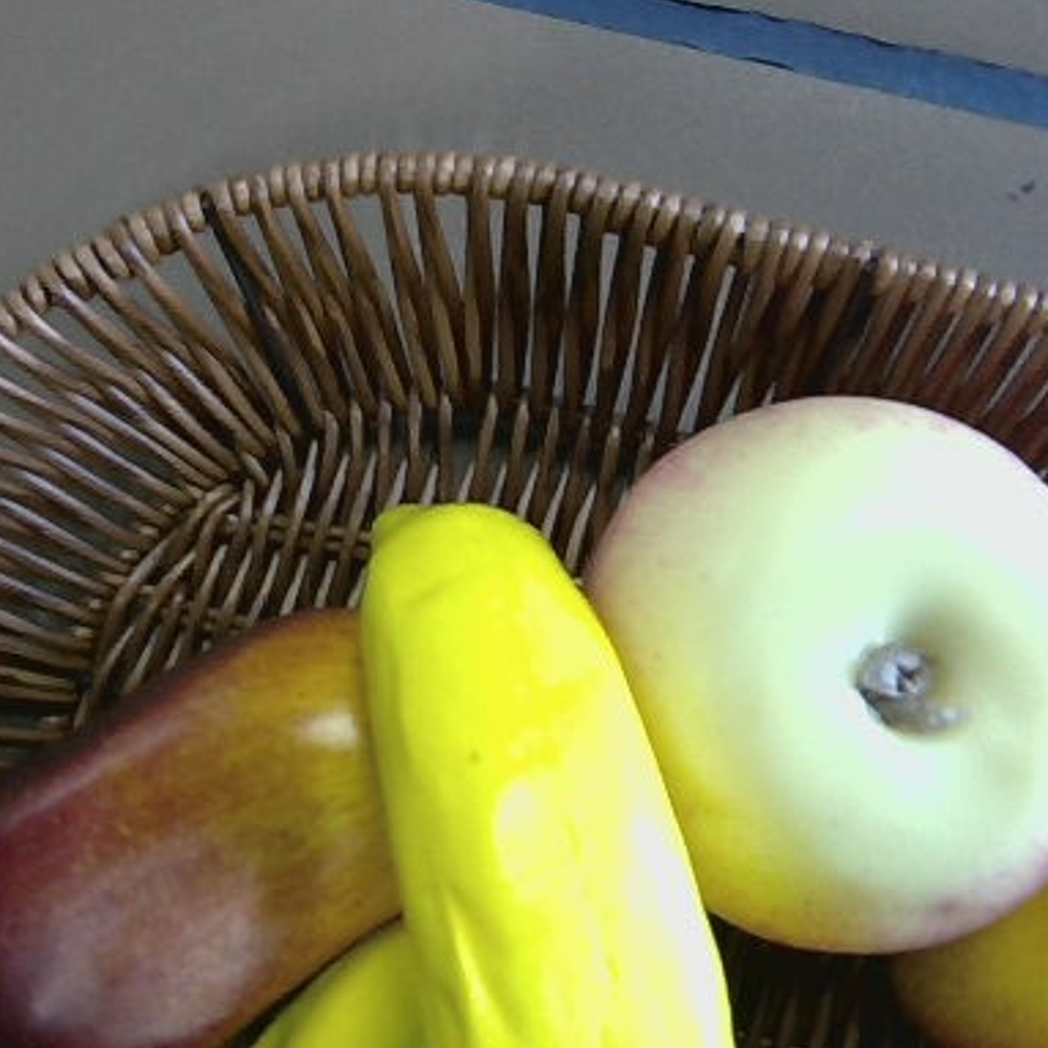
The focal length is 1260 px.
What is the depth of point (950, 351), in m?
0.199
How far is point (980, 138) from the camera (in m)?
0.240
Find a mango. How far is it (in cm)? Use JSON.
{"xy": [113, 893], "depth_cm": 18.8}
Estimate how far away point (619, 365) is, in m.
0.227
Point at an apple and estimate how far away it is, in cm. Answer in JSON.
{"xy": [852, 660], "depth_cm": 16.2}
